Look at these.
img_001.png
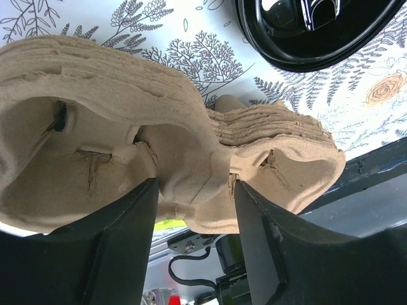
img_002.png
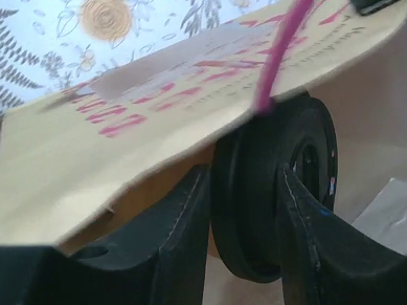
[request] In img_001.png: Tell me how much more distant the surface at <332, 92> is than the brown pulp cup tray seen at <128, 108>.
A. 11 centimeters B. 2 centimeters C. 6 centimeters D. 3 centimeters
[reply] A. 11 centimeters
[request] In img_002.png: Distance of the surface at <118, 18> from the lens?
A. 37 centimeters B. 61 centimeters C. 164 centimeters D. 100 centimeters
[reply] A. 37 centimeters
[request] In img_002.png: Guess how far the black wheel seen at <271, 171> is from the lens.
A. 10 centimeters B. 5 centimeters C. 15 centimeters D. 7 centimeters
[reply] C. 15 centimeters
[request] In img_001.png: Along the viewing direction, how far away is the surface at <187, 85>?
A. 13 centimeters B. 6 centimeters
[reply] A. 13 centimeters
